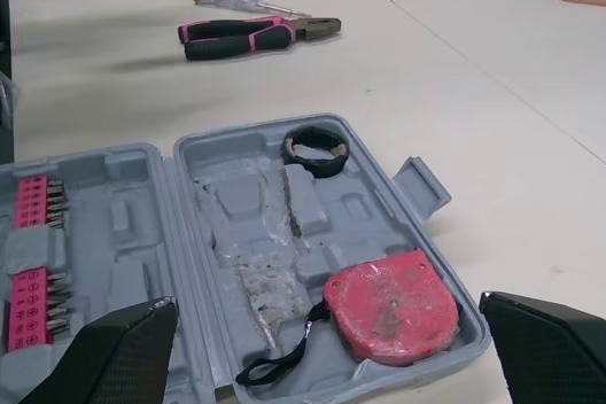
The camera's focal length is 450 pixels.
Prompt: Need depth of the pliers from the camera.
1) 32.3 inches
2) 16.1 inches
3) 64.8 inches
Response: 2) 16.1 inches

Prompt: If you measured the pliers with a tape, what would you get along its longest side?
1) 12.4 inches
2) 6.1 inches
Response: 2) 6.1 inches

